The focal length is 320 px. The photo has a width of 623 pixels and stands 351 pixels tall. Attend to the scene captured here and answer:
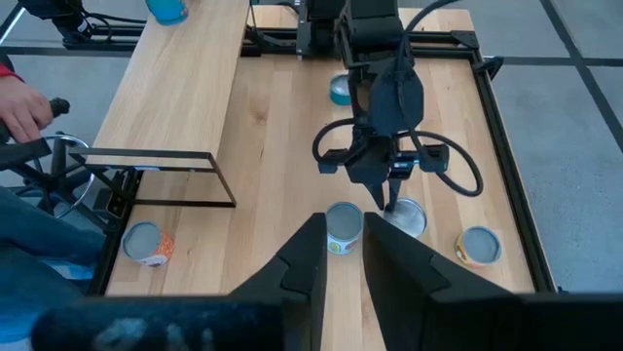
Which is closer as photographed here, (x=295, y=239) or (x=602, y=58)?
(x=295, y=239)

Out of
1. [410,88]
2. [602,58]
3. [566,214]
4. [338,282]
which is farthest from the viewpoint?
[602,58]

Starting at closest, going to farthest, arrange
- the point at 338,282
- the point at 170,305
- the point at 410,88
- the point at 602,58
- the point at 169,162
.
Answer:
the point at 170,305, the point at 410,88, the point at 169,162, the point at 338,282, the point at 602,58

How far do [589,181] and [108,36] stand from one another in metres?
2.14

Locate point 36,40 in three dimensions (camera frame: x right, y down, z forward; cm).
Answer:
(-181.2, -87.1, 203.9)

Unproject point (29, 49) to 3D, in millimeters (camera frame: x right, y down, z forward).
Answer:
(-1819, -796, 1998)

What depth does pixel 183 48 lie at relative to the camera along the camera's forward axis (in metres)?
0.58

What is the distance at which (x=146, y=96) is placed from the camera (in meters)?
0.53

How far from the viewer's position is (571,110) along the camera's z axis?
5.926ft

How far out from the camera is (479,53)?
0.76m

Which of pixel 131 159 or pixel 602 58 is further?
pixel 602 58

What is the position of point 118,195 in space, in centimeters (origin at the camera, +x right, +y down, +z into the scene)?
(-34.4, 4.1, 55.3)

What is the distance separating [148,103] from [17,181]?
145.4cm

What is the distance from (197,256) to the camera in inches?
21.49

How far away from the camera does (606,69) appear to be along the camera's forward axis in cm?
195.9

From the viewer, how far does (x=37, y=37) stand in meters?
2.05

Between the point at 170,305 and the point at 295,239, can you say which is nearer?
the point at 170,305

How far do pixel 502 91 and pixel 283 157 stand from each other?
1.79 metres

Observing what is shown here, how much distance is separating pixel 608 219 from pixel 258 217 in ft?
5.89

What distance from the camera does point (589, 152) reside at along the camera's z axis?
1672 millimetres

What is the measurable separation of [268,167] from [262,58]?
12.18 inches

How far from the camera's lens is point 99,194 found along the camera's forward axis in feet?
1.75

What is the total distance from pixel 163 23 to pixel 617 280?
196.3 centimetres
